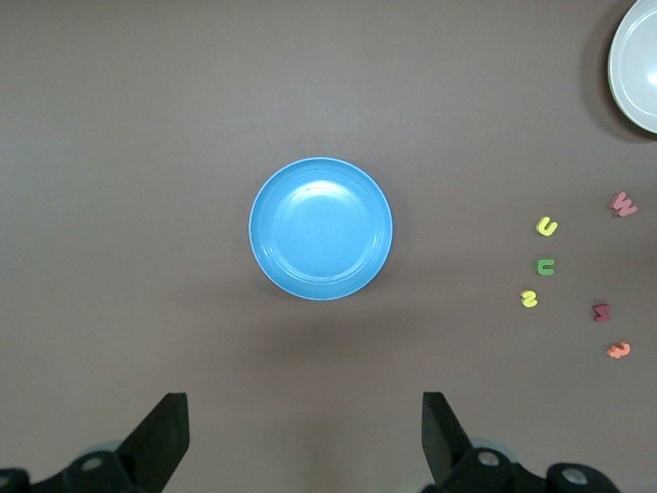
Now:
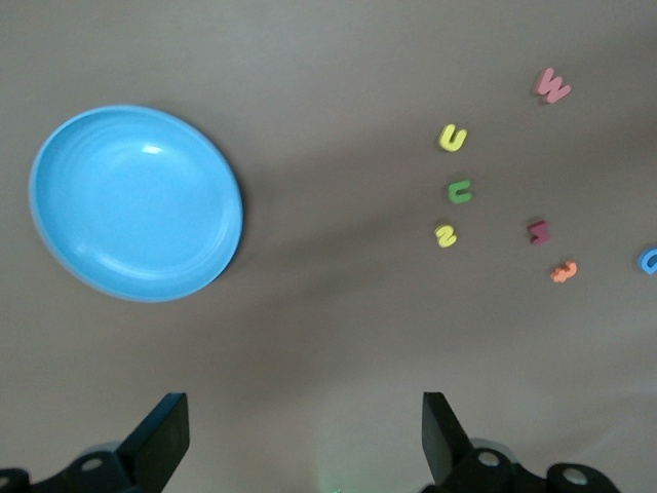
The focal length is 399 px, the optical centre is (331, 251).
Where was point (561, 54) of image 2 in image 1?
[632, 185]
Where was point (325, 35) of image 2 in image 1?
[473, 142]
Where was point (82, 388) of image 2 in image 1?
[219, 360]
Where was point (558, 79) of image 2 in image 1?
[629, 201]
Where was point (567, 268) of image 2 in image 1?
[621, 347]
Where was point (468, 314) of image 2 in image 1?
[536, 369]
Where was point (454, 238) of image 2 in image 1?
[535, 302]
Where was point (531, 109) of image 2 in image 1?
[606, 218]
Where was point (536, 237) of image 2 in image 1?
[599, 316]
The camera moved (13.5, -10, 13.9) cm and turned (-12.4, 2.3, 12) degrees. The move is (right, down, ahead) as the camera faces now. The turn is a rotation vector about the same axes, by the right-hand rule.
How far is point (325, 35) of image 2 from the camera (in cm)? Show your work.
Same point in image 1: (473, 142)
Lens distortion: small
With the camera's turn undone = (473, 142) rotated by (12.4, -2.3, -12) degrees = (431, 15)
Shift in x = 431 − 325 = 106 px
Pixels from centre = 431 − 331 = 100 px
Depth = (focal length × move right − pixels from centre × move ahead) ÷ shift = (399 × 13.5 − 100 × 13.9) ÷ 106 = (5386.5 − 1390) ÷ 106 = 3996.5 ÷ 106 = 37.7 cm
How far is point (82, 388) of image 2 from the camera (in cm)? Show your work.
Same point in image 1: (219, 360)
Lens distortion: small
With the camera's turn undone = (219, 360) rotated by (12.4, -2.3, -12) degrees = (222, 294)
Shift in x = 222 − 82 = 140 px
Pixels from centre = 222 − 331 = -109 px
Depth = (focal length × move right − pixels from centre × move ahead) ÷ shift = (399 × 13.5 − (-109) × 13.9) ÷ 140 = (5386.5 − (-1515.1)) ÷ 140 = 6901.6 ÷ 140 = 49.3 cm
